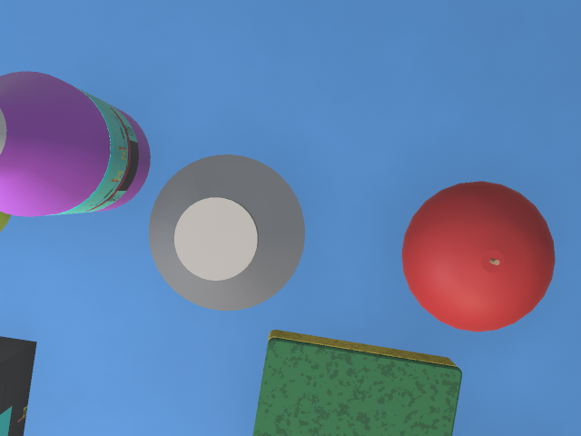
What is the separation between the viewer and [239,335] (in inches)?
20.54

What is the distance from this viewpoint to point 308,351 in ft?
1.60

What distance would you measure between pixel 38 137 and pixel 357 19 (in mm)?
234

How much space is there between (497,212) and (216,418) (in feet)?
0.65

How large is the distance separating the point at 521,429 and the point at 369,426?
96 mm

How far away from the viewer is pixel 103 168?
0.40 m

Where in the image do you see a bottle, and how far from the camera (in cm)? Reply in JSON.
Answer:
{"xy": [226, 232], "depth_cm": 33.2}

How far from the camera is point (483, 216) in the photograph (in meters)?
0.45

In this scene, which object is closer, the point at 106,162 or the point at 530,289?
the point at 106,162

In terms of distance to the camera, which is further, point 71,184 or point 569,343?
point 569,343

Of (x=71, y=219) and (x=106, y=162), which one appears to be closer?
(x=106, y=162)

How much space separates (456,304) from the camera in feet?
1.50

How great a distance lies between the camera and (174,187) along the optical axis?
0.38 metres

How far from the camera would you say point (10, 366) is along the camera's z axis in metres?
0.47

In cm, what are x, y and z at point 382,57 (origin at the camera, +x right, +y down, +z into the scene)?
(5.2, -9.0, 51.8)

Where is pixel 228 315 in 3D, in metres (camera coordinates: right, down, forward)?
(-0.035, 0.055, 0.521)

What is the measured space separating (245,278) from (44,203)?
87mm

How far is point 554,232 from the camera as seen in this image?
1.707 feet
